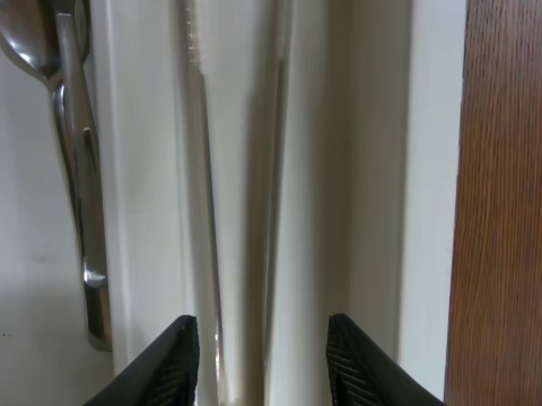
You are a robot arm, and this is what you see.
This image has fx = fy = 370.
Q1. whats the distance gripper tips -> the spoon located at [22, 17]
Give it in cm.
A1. About 15.9 centimeters.

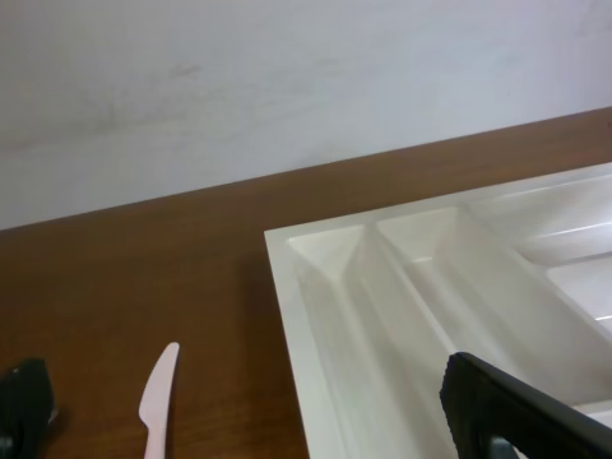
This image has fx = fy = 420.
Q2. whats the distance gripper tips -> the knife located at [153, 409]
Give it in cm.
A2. About 23.5 centimeters.

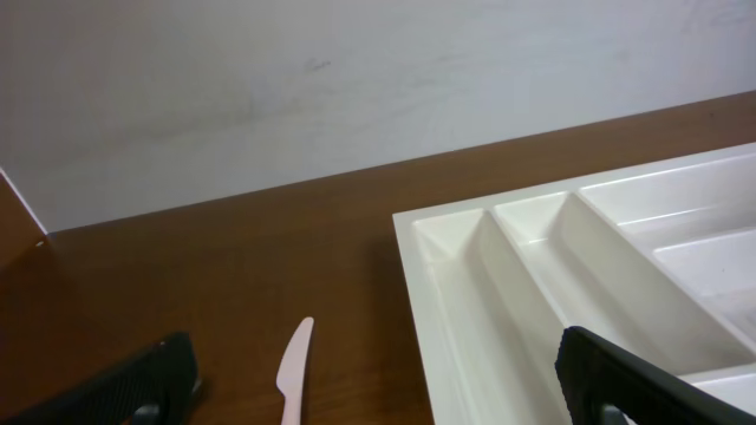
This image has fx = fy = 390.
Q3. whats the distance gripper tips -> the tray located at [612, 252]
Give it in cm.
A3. About 29.0 centimeters.

